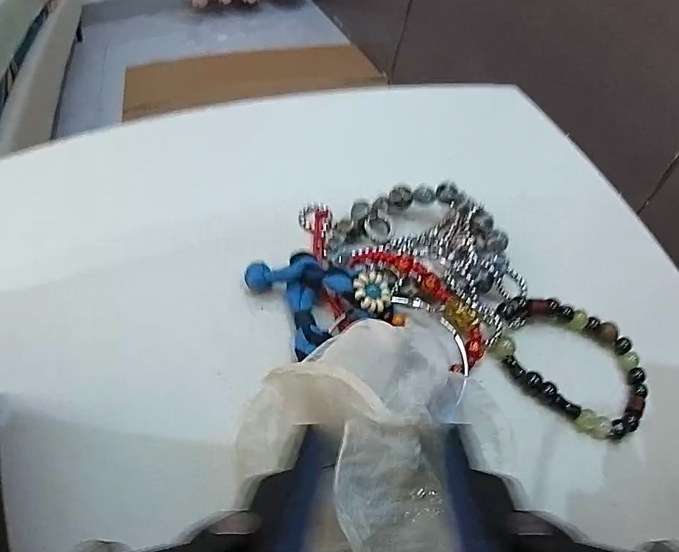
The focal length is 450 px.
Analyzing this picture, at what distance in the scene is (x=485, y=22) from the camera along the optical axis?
2.422 ft

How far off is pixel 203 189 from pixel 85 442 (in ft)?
0.37

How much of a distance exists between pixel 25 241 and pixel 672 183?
2.180 feet

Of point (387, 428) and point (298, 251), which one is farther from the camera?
point (298, 251)

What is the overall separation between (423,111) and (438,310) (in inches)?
5.51

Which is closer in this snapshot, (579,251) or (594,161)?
(579,251)

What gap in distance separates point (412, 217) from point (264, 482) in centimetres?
13.4

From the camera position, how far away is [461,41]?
32.23 inches

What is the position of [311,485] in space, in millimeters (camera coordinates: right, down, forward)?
(-7, 44, 90)

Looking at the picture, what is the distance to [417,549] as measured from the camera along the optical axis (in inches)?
4.30

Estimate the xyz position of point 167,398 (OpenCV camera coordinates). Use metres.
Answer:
(-0.055, 0.037, 0.133)

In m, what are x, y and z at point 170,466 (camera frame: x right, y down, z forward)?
(-0.051, 0.055, 0.120)

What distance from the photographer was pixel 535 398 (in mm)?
149

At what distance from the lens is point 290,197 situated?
0.19 m

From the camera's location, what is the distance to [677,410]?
0.15 metres

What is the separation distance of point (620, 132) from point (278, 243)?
59.3 cm

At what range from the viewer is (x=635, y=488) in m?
0.13

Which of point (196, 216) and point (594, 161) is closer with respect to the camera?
point (196, 216)

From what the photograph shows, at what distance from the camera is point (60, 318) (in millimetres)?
143

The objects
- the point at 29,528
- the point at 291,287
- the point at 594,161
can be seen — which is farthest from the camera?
the point at 594,161

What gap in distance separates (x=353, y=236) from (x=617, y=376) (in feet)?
0.40

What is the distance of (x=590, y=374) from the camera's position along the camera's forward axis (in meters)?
0.16

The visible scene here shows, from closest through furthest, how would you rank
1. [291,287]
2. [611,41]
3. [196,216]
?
[291,287]
[196,216]
[611,41]
